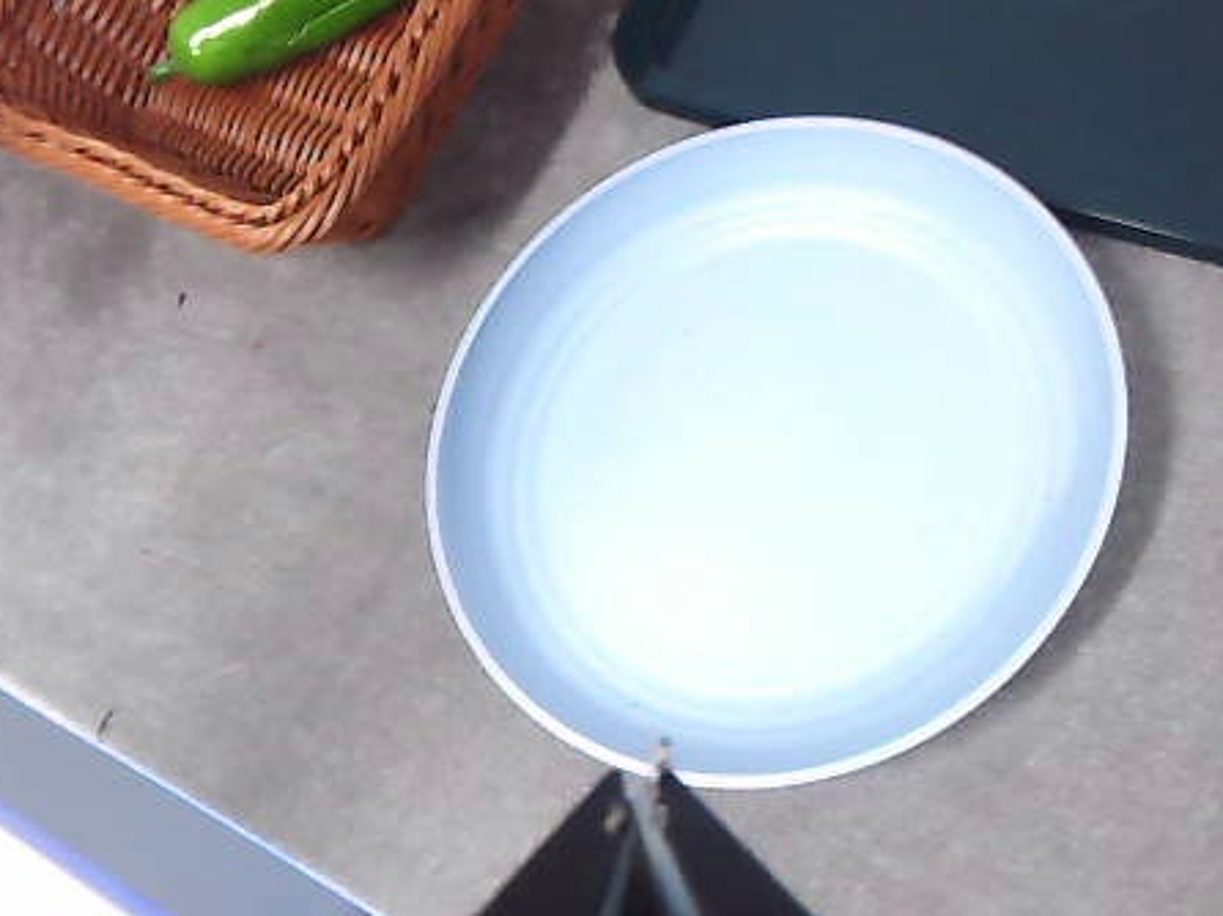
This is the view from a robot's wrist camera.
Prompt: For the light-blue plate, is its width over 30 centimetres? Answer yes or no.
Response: No.

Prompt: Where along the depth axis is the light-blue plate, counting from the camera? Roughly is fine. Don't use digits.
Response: Thirty-seven centimetres.

